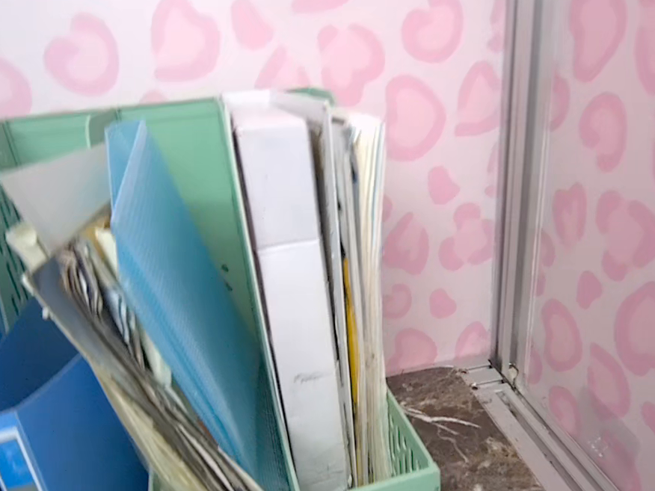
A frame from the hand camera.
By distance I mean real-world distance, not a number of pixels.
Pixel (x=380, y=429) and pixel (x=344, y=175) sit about 16.7 centimetres from each other.
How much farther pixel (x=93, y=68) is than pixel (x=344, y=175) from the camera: 15.1 centimetres.
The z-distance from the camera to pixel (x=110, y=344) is 23.9 centimetres.
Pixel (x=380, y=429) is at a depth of 34.3 centimetres.
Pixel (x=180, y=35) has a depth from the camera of 45.0 centimetres.
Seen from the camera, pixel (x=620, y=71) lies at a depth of 39.0 centimetres.
